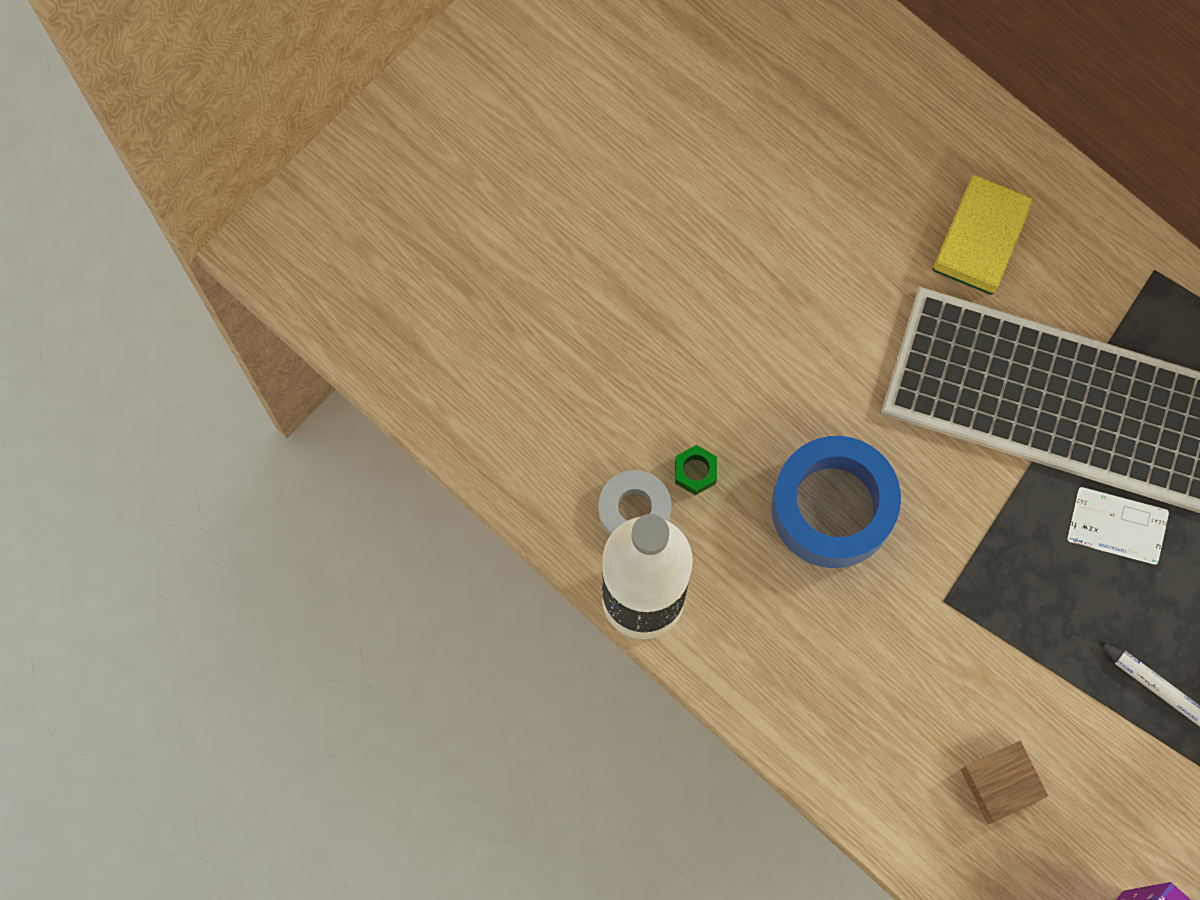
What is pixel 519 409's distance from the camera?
204.7 cm

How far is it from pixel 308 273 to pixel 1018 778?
81.7 cm

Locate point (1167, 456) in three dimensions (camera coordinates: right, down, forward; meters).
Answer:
(0.530, 0.006, 2.016)

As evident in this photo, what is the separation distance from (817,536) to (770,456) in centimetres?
10.6

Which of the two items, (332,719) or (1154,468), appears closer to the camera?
(1154,468)

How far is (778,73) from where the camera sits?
2130 millimetres

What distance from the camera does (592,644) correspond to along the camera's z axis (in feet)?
8.810

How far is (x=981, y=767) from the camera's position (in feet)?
6.346

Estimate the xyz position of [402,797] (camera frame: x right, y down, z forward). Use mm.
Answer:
(-242, 425, 2640)

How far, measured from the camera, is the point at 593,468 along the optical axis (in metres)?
2.033

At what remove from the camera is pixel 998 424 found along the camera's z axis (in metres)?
2.024

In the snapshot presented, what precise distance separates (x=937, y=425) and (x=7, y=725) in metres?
1.277

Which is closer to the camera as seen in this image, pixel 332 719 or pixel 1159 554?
pixel 1159 554

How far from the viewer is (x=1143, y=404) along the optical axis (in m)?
2.029

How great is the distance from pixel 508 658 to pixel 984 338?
87.6 cm

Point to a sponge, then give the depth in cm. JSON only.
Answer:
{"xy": [983, 234], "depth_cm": 205.8}

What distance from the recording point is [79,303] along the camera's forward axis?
2.793 metres
